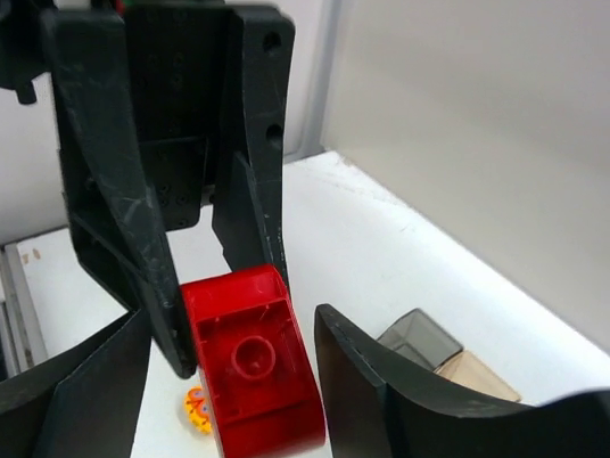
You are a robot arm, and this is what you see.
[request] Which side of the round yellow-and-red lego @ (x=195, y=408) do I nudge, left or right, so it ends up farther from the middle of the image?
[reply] right
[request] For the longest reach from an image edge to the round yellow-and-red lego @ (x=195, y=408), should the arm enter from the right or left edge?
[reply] right
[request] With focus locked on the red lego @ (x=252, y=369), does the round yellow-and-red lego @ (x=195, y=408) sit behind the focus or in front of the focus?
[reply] behind the focus
